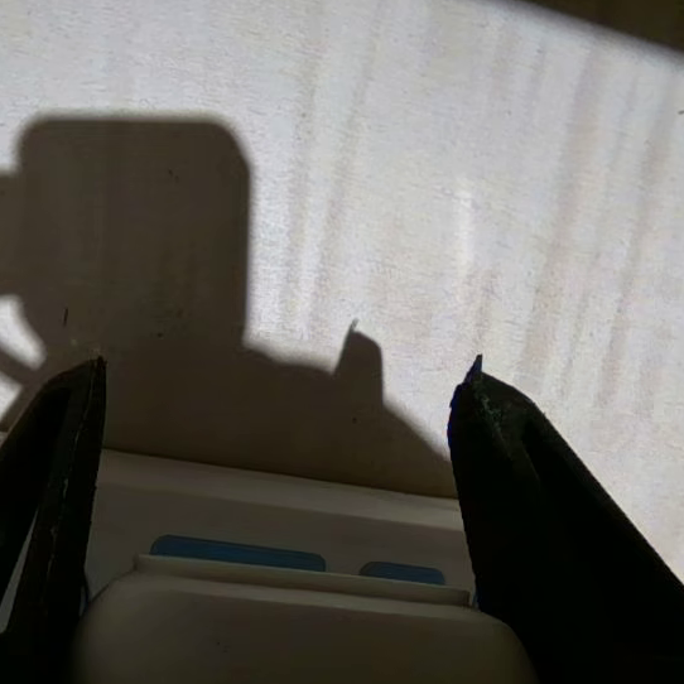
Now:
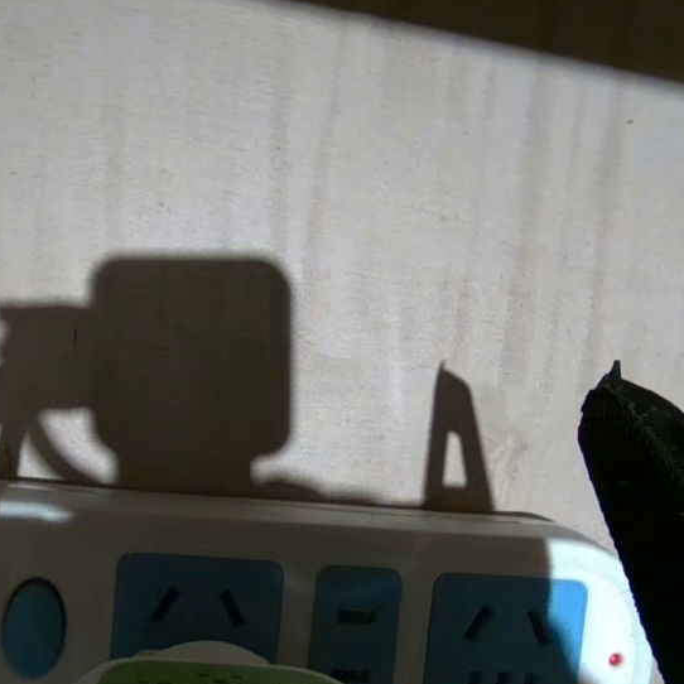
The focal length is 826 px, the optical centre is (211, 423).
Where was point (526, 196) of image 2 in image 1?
[565, 186]
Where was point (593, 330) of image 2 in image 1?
[617, 335]
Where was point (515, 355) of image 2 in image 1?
[535, 357]
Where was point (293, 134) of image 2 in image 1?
[321, 100]
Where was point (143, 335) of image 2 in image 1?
[140, 315]
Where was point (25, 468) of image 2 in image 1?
hidden
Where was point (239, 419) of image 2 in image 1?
[239, 411]
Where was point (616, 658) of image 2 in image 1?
out of view
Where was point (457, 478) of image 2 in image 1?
hidden
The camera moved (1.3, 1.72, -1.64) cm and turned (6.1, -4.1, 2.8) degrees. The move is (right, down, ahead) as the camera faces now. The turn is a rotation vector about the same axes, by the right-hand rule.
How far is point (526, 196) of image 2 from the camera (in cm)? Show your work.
Same point in image 1: (565, 186)
Lens distortion: small
Without the rotation = (565, 186) rotated by (-6.1, 4.1, -2.8) degrees = (617, 254)
Parallax in x = 617 − 526 = 91 px
Pixels from centre = 617 − 211 = 406 px
Depth = (focal length × move right − pixels from centre × move ahead) ÷ parallax = (826 × 1.3 − 406 × (-1.64)) ÷ 91 = (1073.8 − (-665.84)) ÷ 91 = 1739.64 ÷ 91 = 19.1 cm
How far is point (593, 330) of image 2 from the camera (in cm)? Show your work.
Same point in image 1: (617, 335)
Lens distortion: small
Without the rotation = (617, 335) rotated by (-6.1, 4.1, -2.8) degrees = (687, 400)
Parallax in x = 687 − 593 = 94 px
Pixels from centre = 687 − 211 = 476 px
Depth = (focal length × move right − pixels from centre × move ahead) ÷ parallax = (826 × 1.3 − 476 × (-1.64)) ÷ 94 = (1073.8 − (-780.64)) ÷ 94 = 1854.44 ÷ 94 = 19.7 cm
